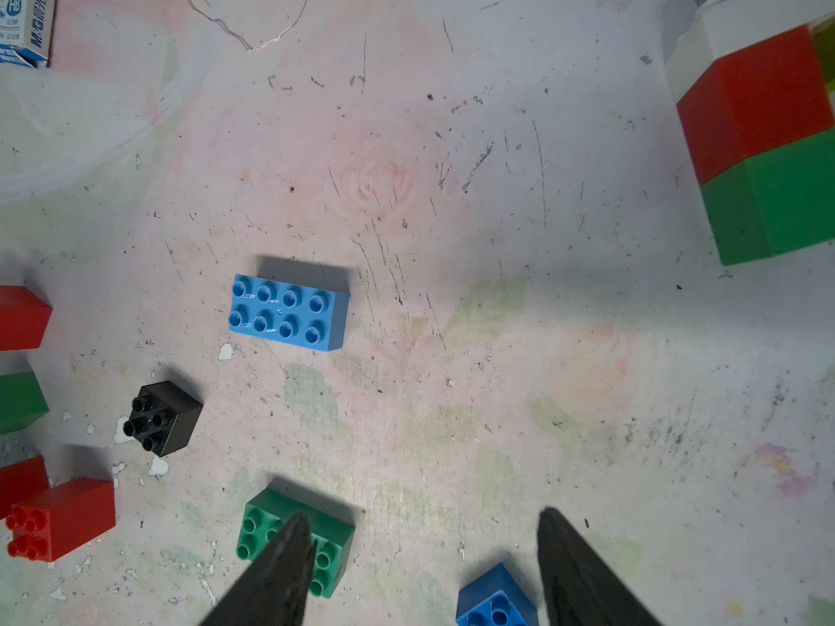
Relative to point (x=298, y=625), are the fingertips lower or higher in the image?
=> Higher
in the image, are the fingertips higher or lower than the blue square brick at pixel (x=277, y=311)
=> Lower
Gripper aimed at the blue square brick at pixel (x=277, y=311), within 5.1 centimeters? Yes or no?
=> No
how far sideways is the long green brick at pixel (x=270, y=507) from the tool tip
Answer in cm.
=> left: 8.9
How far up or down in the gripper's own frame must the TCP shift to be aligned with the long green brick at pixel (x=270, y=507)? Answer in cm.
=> down: 9.9
